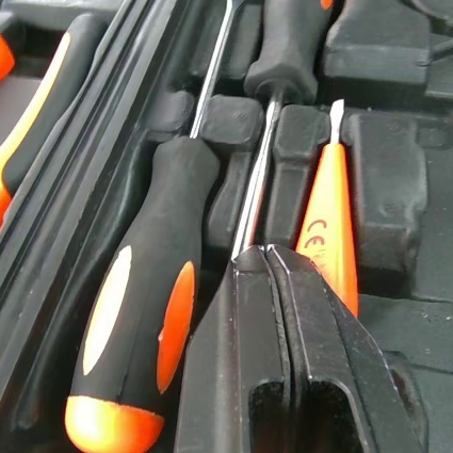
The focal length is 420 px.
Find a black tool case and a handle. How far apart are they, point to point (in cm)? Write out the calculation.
Black tool case: at (441, 392), depth ≈ 10.6 cm
Handle: at (139, 327), depth ≈ 9.6 cm
Gap across the image ≈ 7.6 cm
Depth gap = 10.6 − 9.6 = 1.0 cm
Distance = √(gap across the image² + depth gap²) = √(7.6² + 1.0²) = 7.7 cm
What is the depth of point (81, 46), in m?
0.147
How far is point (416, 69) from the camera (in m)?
0.142
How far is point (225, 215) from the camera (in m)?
0.119
